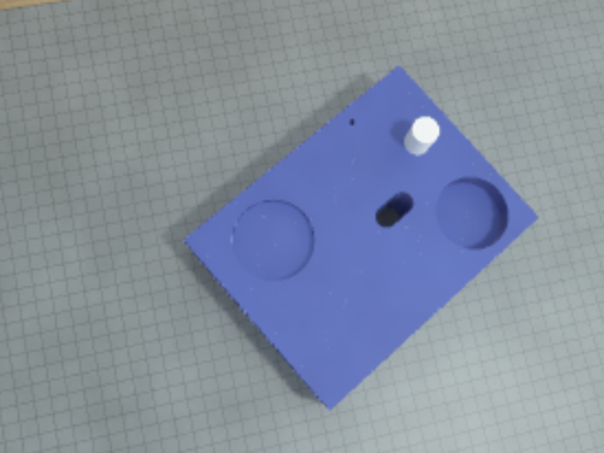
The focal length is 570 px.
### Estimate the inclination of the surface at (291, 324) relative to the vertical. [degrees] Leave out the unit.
90

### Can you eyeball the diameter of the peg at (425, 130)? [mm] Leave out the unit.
16

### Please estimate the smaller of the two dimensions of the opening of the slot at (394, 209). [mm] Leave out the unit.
14

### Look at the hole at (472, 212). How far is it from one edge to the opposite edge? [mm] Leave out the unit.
48

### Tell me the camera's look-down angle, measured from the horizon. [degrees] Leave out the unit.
77

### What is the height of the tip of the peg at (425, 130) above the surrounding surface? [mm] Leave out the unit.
22

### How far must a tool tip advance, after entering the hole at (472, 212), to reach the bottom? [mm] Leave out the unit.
14

